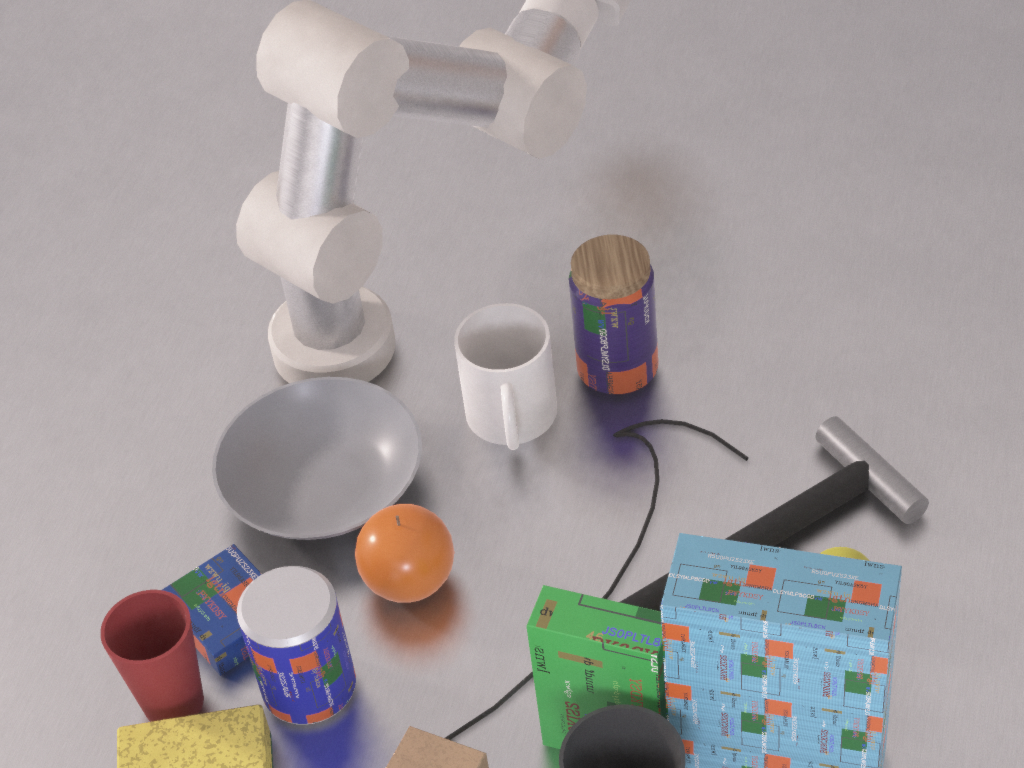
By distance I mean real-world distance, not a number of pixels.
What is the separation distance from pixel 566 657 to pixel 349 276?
1.438ft

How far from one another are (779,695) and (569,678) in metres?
0.16

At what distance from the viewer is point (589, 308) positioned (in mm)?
1674

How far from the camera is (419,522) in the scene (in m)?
1.58

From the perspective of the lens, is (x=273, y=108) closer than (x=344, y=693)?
No

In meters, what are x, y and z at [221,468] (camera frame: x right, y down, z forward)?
(-0.242, 0.070, 1.688)

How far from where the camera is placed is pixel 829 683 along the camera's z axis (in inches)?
52.76

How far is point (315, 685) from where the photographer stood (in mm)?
1511

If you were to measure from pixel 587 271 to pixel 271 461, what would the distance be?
1.036ft

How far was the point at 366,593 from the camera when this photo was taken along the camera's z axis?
162.9 centimetres

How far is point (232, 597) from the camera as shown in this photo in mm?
1602

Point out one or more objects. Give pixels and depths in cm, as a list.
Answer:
- hammer [821,498]: 162.4 cm

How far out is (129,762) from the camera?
4.894 ft

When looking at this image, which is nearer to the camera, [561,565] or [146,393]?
[561,565]

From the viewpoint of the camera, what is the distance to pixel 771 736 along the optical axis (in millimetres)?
1405

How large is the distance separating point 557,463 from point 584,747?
343 millimetres

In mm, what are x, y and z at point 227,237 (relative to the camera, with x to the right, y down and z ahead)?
(-271, -140, 1931)
